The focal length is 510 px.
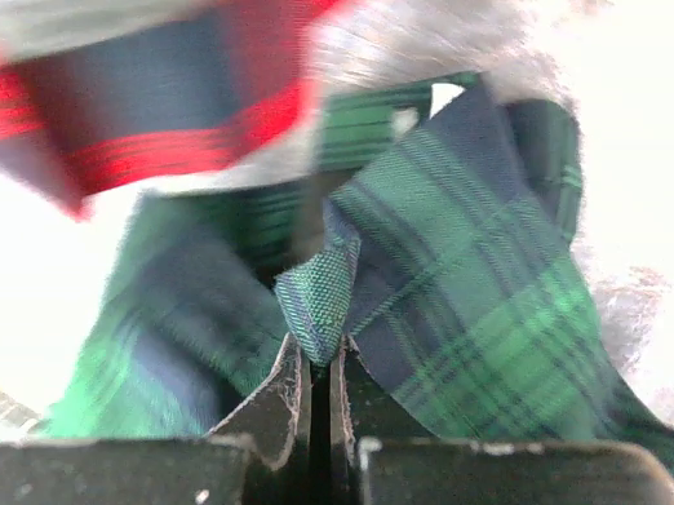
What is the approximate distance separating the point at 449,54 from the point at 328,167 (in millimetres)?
89

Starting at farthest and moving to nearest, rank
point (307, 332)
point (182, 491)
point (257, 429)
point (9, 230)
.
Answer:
point (9, 230) → point (307, 332) → point (257, 429) → point (182, 491)

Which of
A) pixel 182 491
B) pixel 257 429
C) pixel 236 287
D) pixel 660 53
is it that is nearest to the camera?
pixel 182 491

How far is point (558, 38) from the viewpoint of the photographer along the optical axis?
266 millimetres

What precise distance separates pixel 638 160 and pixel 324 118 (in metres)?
0.164

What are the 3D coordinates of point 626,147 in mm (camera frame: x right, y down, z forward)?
(148, -53, 260)

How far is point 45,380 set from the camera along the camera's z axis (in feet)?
1.088

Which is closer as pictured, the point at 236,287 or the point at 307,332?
the point at 307,332

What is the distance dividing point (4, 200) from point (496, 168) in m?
0.314

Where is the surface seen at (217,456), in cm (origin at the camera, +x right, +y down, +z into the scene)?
(-0.8, 1.4, 3.3)

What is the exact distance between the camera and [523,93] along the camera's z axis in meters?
0.269

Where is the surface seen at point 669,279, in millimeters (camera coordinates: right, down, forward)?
(170, 14, 257)

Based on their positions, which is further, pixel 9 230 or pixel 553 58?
pixel 9 230

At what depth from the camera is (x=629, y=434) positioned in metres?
0.211

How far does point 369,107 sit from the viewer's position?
277 mm

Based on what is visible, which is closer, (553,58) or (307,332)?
(307,332)

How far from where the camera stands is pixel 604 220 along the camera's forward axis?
262 millimetres

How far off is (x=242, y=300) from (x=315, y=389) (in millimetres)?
111

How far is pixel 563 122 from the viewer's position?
0.257 metres

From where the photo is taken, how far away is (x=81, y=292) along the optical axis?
0.325 metres

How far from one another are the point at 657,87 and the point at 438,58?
0.363 ft

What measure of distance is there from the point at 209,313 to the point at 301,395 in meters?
0.114

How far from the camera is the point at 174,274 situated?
8.32 inches
